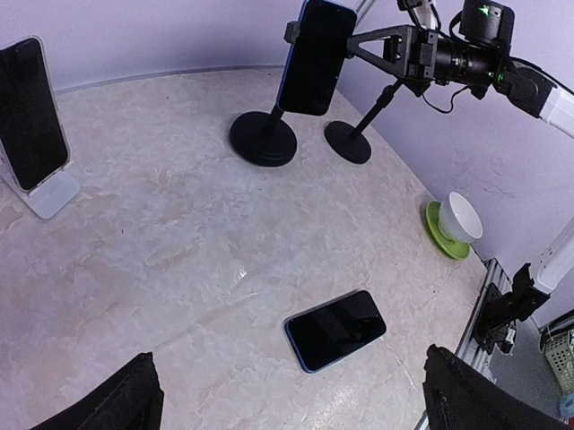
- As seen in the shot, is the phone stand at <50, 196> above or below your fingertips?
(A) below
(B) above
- B
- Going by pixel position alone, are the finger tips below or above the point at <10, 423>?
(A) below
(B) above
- B
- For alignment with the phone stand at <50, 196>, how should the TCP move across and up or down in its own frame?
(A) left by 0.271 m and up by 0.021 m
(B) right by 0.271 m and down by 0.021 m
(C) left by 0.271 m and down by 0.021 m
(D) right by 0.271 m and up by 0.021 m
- C
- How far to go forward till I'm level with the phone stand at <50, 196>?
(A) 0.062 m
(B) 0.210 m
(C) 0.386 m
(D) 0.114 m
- B
